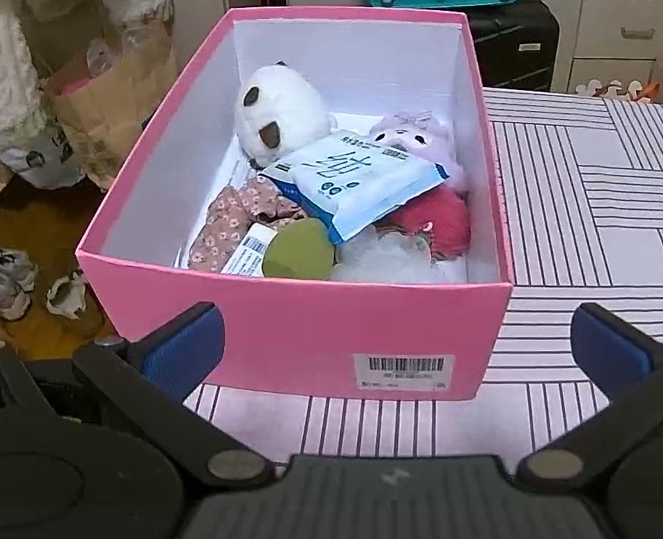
[request] camera to the surface at (621, 237) distance pls
[m] Return JSON.
[reply] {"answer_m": 0.38}
[request] 0.6 m — is the surface at (515, 141) closer than that to the camera? Return JSON.
[reply] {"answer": true}
[request] Is the surface at (443, 371) in excess of 0.1 m from the lens? Return JSON.
[reply] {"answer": true}
[request] Is the surface at (659, 369) further back in the scene than the surface at (254, 361)? Return JSON.
[reply] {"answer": false}
[request] which is nearer, the surface at (313, 109) or the surface at (83, 218)
Return JSON.
[reply] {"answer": "surface at (313, 109)"}
